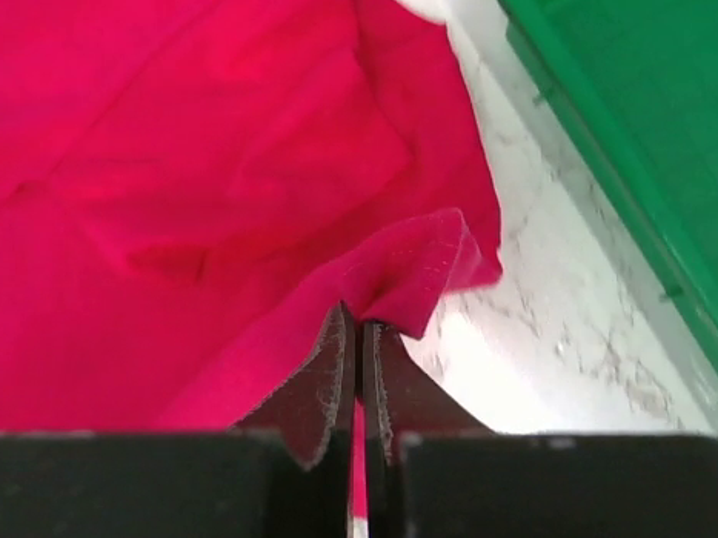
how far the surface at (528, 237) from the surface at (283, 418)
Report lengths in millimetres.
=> 269 millimetres or so.
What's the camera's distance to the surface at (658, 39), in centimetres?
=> Its depth is about 33.3 centimetres.
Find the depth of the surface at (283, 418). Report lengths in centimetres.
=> Maybe 8.4 centimetres.
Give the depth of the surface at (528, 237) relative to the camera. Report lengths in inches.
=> Depth: 13.0 inches.
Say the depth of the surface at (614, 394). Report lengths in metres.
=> Its depth is about 0.322 metres.
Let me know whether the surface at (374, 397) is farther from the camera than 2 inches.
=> Yes.
